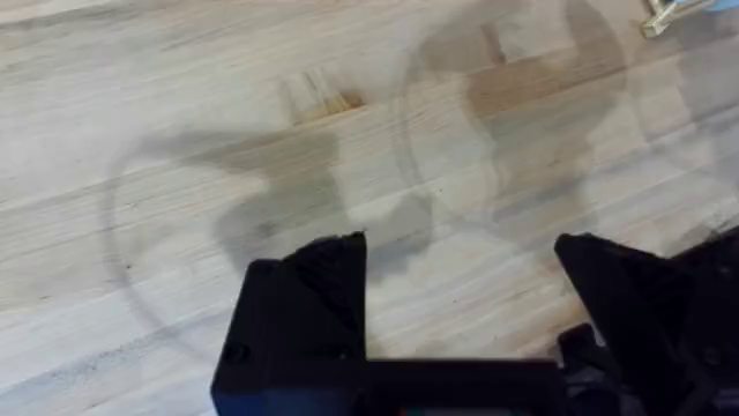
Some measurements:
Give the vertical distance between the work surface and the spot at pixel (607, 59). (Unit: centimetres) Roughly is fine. 0 cm.
